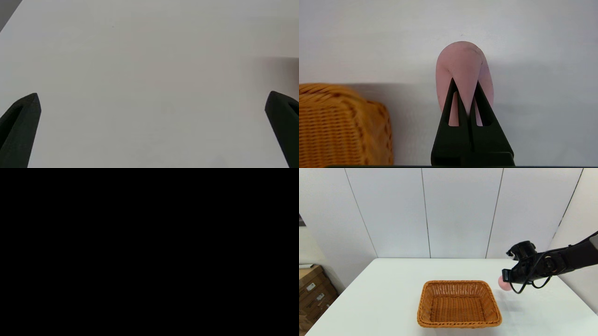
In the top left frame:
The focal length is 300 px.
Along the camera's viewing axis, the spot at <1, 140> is 9.0 cm out.
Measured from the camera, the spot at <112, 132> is 34.8 cm away.
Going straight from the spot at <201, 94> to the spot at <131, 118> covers 10.5 cm.
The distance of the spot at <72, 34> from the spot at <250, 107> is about 29.9 cm.
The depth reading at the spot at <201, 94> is 41.0 cm.
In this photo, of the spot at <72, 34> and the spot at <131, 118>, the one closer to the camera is the spot at <131, 118>.
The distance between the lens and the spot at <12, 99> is 37.6 cm.
